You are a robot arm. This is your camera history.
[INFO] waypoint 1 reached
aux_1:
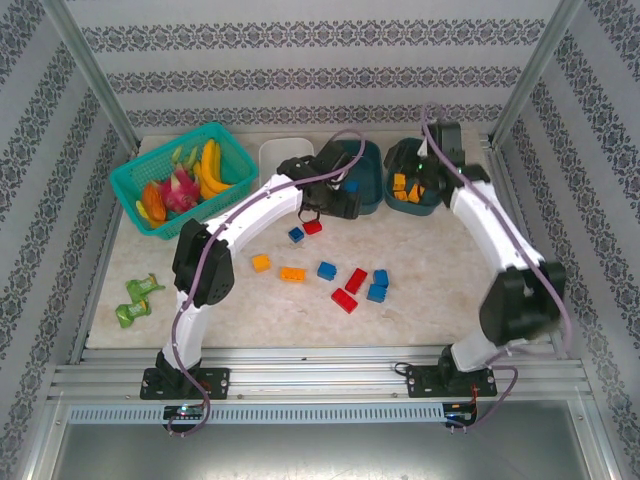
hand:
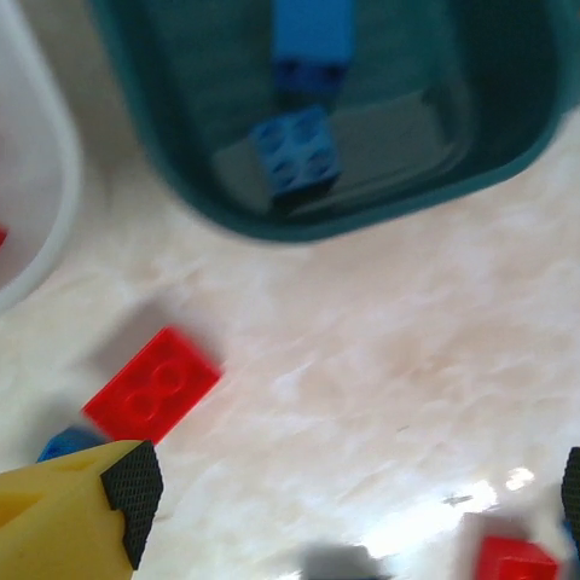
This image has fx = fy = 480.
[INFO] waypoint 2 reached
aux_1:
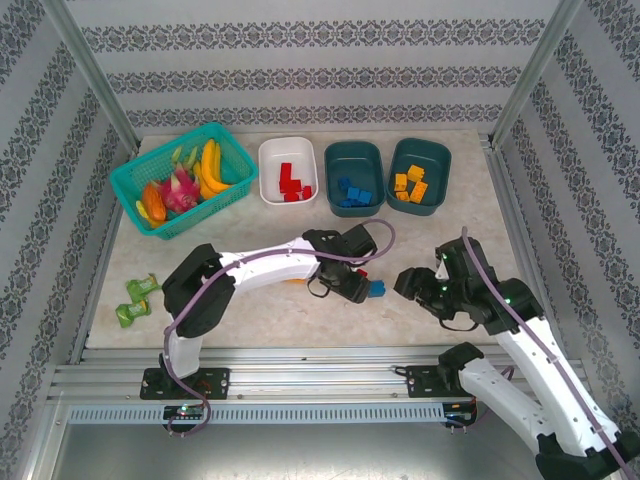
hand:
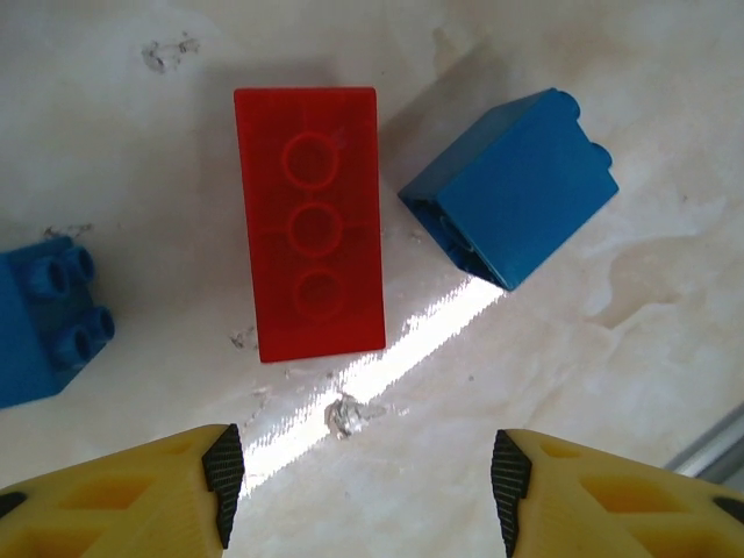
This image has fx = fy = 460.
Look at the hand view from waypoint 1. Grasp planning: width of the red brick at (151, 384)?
1.3 inches
